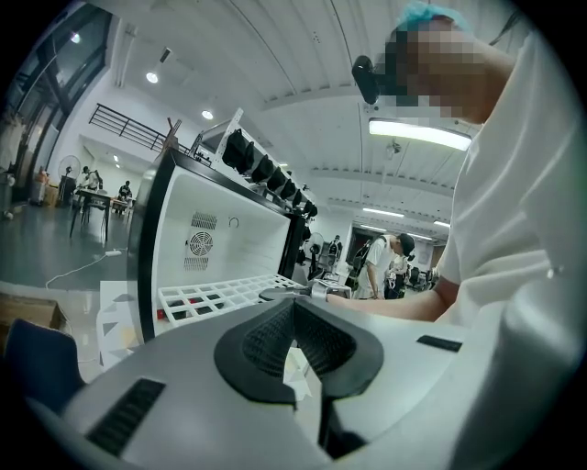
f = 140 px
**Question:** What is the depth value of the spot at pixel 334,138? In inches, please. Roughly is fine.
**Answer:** About 77 inches from the camera.

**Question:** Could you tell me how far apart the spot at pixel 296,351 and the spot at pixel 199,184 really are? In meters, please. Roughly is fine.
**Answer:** ~0.59 meters

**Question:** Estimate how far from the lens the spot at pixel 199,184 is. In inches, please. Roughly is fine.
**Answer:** 8 inches or so.

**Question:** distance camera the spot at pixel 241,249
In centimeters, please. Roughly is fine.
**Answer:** Its depth is about 55 centimeters.

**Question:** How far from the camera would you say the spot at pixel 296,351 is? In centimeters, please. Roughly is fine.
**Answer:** It's roughly 42 centimeters from the lens.

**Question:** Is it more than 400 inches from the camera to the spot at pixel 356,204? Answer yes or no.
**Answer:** No.

